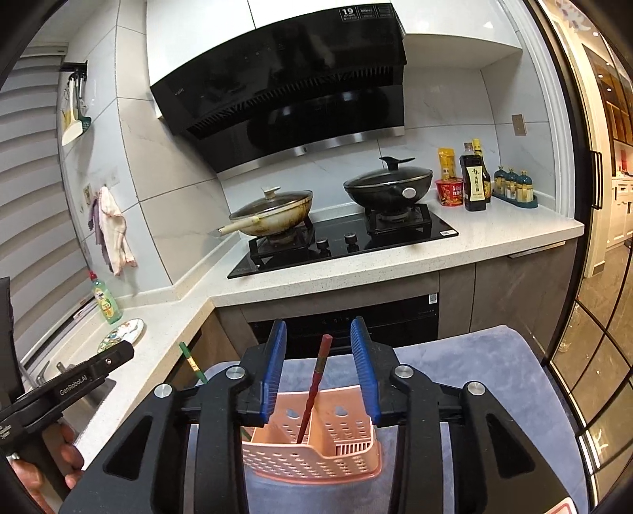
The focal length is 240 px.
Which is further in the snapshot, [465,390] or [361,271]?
[361,271]

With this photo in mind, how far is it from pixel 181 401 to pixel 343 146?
3.706ft

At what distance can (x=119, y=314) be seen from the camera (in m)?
0.724

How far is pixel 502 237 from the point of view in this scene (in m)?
0.566

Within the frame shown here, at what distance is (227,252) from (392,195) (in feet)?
2.518

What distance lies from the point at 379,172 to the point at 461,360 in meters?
0.647

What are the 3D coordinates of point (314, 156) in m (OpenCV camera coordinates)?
(-0.017, -0.501, 1.049)

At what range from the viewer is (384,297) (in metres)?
0.657

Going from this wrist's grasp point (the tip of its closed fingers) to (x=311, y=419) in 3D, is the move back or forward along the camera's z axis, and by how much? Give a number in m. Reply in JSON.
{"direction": "forward", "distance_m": 0.091}

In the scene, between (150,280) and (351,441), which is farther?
(150,280)

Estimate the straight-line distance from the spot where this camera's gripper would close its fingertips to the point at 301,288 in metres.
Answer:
0.528

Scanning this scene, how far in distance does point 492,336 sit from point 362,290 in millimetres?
364

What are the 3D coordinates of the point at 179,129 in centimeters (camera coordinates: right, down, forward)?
(-53.8, -52.9, 73.1)

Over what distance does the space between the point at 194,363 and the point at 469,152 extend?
102.7 centimetres

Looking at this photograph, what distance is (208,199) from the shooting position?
1017 millimetres

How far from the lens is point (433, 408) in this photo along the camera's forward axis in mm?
59

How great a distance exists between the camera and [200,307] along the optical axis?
65.4 cm

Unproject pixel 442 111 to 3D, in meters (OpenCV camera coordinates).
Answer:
(0.590, -0.730, 0.880)

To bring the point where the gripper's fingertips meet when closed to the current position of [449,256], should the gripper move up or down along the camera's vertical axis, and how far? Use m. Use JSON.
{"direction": "up", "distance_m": 0.060}

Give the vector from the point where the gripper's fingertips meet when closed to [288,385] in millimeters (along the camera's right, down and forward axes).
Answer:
(-56, 186, 288)

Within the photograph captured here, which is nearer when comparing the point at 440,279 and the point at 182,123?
the point at 440,279

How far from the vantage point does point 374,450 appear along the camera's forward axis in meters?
0.200

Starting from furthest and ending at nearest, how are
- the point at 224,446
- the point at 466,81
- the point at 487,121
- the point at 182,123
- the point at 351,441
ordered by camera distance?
the point at 487,121 → the point at 466,81 → the point at 182,123 → the point at 351,441 → the point at 224,446

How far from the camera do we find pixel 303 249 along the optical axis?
0.851 metres

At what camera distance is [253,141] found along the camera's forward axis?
3.056 feet

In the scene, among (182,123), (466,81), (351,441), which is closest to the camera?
(351,441)

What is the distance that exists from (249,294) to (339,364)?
1.173ft
